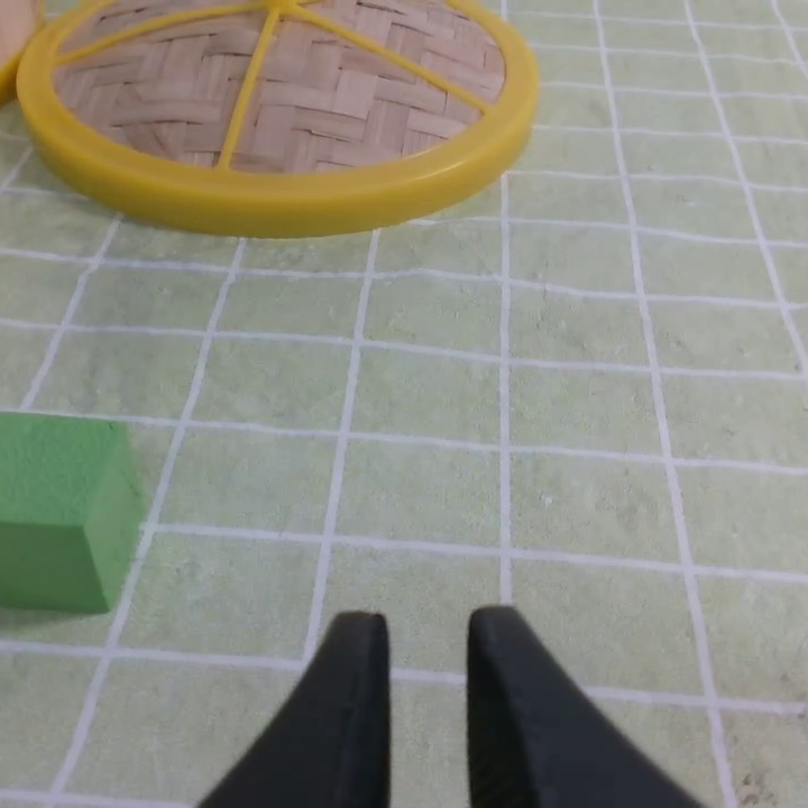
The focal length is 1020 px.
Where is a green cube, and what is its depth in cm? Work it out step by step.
Location: (40, 514)
Opposite edges: (34, 608), (48, 415)
Size in pixels = √((48 - 34)² + (608 - 415)²) = 194 px
Actual size ≈ 4.7 cm
Distance = focal length × actual size / size in pixels = 1020 × 4.7 / 194 = 24.7 cm
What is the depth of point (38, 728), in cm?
23.0
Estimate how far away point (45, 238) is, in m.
0.370
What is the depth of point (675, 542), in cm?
27.4
